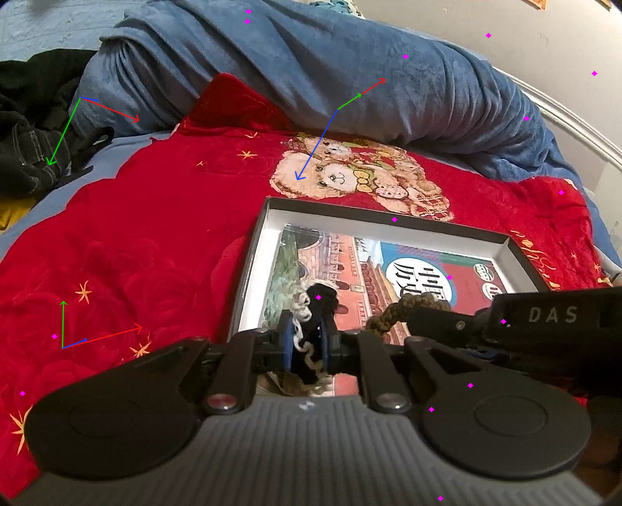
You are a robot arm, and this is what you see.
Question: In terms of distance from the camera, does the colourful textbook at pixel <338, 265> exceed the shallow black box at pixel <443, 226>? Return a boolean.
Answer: false

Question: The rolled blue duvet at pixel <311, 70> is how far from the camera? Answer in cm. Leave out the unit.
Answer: 48

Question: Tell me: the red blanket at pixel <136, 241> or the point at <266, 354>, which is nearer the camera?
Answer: point at <266, 354>

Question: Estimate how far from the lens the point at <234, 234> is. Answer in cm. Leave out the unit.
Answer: 28

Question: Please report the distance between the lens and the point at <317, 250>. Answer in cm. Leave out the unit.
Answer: 28

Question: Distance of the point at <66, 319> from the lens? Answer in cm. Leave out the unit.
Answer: 16

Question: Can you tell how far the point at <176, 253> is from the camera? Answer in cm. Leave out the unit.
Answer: 24

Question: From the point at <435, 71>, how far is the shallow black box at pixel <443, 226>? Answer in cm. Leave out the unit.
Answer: 38

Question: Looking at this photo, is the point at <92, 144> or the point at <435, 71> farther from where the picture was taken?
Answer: point at <435, 71>

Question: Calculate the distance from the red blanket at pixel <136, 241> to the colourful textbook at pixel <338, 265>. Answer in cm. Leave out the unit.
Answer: 19

